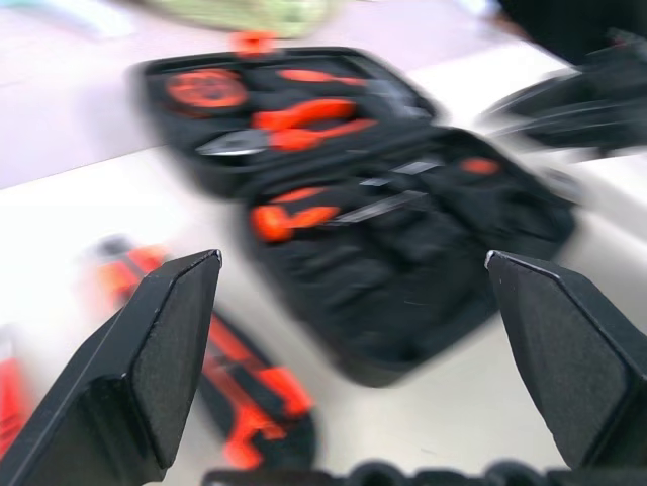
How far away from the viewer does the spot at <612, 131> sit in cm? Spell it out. Twenty-three centimetres.
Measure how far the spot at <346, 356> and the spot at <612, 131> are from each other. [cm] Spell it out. Twenty-one centimetres.
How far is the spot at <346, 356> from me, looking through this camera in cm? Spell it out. Nineteen centimetres.
